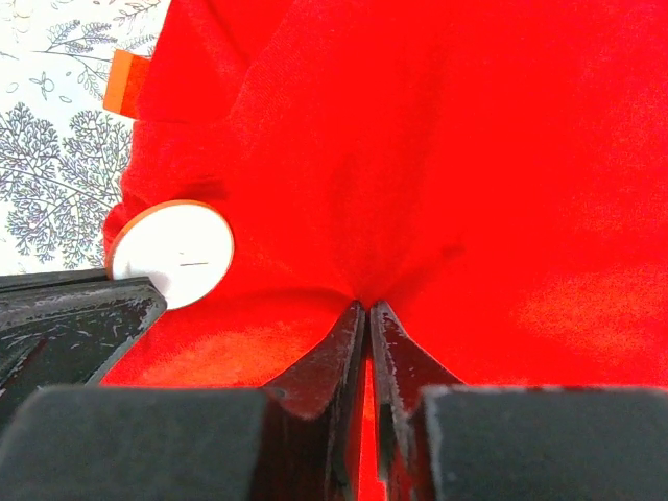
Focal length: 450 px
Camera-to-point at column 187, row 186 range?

around 180 mm

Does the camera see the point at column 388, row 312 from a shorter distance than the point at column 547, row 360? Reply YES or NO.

YES

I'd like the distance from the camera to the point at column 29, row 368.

around 131 mm

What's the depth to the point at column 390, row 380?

around 81 mm

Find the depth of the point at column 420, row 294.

around 171 mm

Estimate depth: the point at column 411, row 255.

around 170 mm

